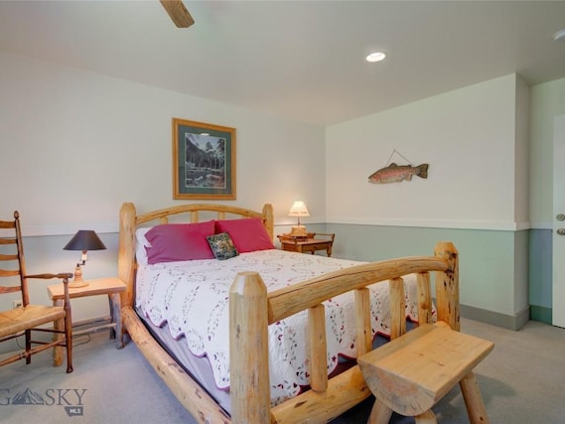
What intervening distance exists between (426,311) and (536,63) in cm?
251

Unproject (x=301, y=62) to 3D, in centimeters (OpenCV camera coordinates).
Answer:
(16, -129, 261)

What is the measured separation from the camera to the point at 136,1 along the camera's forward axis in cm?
183

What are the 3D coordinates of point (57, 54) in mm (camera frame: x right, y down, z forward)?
(-1818, -1273, 2463)

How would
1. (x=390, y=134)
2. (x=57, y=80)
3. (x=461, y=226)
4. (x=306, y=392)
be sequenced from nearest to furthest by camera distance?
(x=306, y=392) → (x=57, y=80) → (x=461, y=226) → (x=390, y=134)

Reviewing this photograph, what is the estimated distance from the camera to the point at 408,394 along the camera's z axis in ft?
3.73

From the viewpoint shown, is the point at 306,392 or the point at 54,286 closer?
the point at 306,392

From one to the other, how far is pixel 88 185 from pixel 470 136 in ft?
12.4

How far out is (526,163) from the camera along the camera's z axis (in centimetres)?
309

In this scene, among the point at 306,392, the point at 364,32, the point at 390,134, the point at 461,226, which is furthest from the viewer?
the point at 390,134

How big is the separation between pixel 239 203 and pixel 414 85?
2318mm

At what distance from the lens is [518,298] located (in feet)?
9.67

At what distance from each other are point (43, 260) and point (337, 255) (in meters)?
3.42

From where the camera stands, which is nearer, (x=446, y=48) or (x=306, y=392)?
(x=306, y=392)

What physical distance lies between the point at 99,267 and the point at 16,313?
79cm

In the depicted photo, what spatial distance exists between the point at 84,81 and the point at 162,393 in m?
2.66

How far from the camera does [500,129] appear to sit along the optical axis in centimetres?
293

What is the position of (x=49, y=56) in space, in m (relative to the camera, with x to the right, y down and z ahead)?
(-1.91, -1.28, 2.50)

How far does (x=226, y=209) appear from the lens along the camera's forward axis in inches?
138

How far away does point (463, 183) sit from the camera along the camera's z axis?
322 centimetres

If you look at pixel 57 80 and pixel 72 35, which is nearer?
pixel 72 35

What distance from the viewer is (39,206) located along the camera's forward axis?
254 cm

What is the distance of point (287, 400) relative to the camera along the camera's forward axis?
117 centimetres
